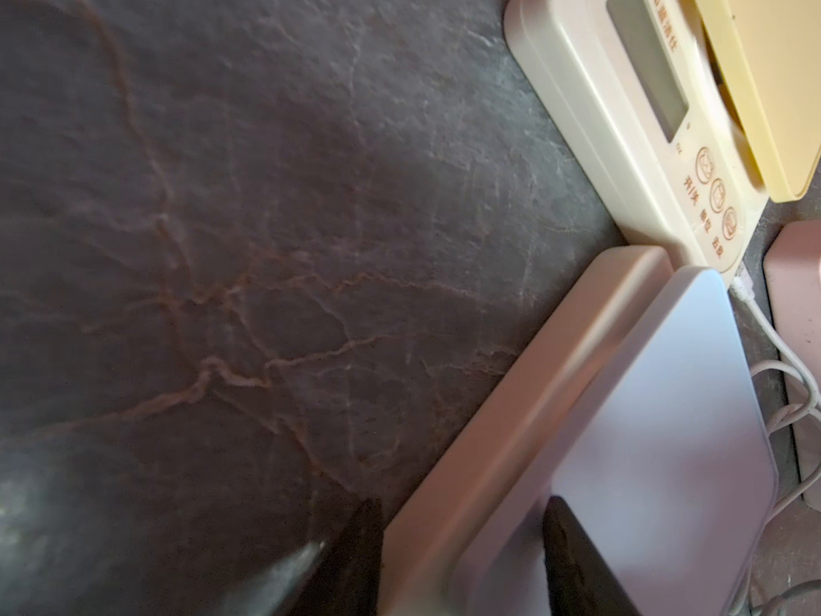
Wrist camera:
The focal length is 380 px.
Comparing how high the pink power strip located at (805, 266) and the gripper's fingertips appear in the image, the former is higher.
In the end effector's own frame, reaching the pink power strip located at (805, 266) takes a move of 184 mm right, 11 mm up and 128 mm forward.
